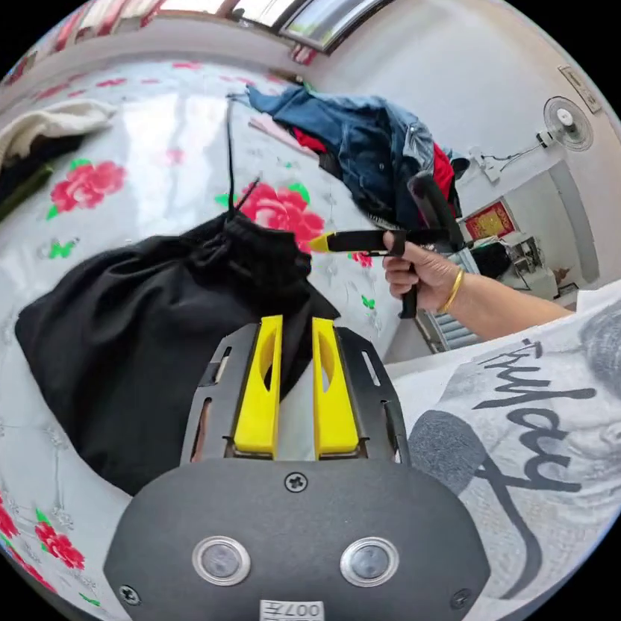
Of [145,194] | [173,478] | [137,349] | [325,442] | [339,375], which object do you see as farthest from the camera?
[145,194]

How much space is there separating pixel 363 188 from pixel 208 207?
47.6 centimetres

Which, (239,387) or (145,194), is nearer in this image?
(239,387)

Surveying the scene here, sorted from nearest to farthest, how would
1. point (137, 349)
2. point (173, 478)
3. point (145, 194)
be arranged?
point (173, 478), point (137, 349), point (145, 194)

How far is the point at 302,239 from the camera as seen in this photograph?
1.215ft

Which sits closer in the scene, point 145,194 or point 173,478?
point 173,478

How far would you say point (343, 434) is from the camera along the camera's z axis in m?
0.063

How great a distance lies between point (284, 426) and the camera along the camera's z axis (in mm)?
223

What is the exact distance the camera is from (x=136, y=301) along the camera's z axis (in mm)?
166

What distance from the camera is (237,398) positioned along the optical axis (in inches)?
2.79

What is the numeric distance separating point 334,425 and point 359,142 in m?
0.764

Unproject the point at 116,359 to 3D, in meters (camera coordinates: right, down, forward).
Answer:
(-0.184, 0.044, 0.143)

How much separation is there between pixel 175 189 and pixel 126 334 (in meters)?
0.247

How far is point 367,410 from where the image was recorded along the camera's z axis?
71 millimetres

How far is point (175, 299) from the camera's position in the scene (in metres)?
0.194

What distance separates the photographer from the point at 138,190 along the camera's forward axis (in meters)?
0.225

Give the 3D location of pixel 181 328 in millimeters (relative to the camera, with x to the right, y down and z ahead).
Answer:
(-132, 17, 188)

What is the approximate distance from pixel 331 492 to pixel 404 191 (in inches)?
29.25

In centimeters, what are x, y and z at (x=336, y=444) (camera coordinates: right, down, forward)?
(0.9, 4.4, 6.0)

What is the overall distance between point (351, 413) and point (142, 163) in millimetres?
461

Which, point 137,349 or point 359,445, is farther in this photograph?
point 137,349

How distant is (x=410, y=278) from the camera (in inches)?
9.53

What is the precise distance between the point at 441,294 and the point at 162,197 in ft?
1.389
